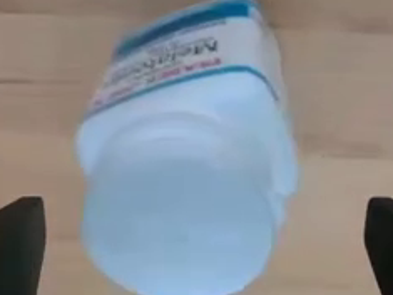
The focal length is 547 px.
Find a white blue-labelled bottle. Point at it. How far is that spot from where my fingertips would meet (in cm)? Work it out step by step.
Where the fingertips would meet: pixel (212, 217), depth: about 10.9 cm
White blue-labelled bottle: pixel (190, 146), depth: about 10.0 cm
Ahead = object depth - fingertip depth = 10.0 - 10.9 = -0.9 cm
Right of the fingertips: about -0.5 cm
Down from the fingertips: about -1.4 cm
Total distance = sqrt(ahead^2 + right^2 + down^2) = sqrt((-0.9)^2 + (-0.5)^2 + (-1.4)^2) = 1.7 cm
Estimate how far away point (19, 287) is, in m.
0.091
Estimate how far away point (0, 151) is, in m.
0.210
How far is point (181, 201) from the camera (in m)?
0.099
